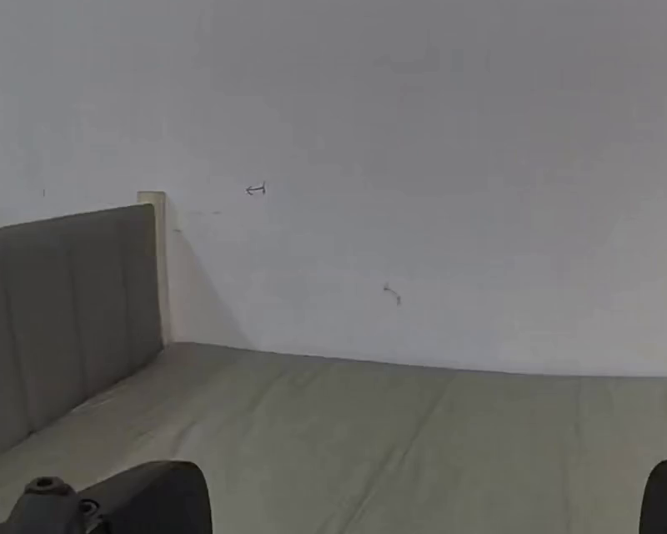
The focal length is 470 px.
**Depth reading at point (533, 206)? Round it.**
0.95 metres

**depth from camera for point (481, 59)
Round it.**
0.91 metres

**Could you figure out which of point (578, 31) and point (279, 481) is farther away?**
Point (578, 31)

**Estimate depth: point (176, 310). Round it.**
1.22 metres

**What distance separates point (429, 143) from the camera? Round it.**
0.98 metres

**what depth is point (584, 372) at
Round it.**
0.99 metres

